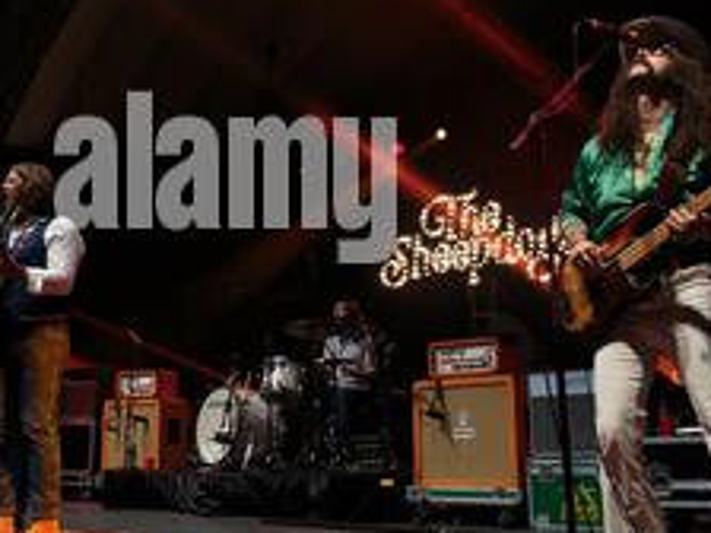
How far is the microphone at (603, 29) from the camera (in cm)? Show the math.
Edge pixels: (575, 24), (637, 34)
Real size parallel to the image plane ≈ 19.0 cm
Size in the image = √((637 − 575)² + (34 − 24)²) = 63 px
Focal length ≈ 930 px
Distance from the camera = focal length × real size ÷ size in the image = 930 × 19.0 ÷ 63 = 280.5 cm
